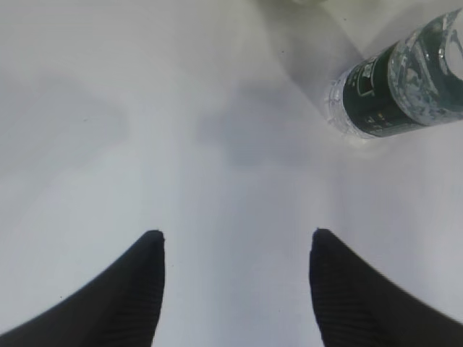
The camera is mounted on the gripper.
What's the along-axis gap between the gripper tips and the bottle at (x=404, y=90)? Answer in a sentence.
The forward distance from the fingertips along the approach axis to the bottle at (x=404, y=90) is 9.3 centimeters.
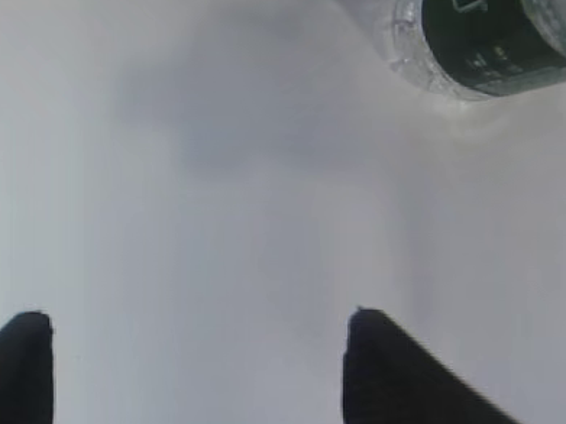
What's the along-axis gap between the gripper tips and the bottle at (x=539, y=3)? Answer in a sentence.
The forward distance from the fingertips along the approach axis to the bottle at (x=539, y=3) is 9.4 centimeters.
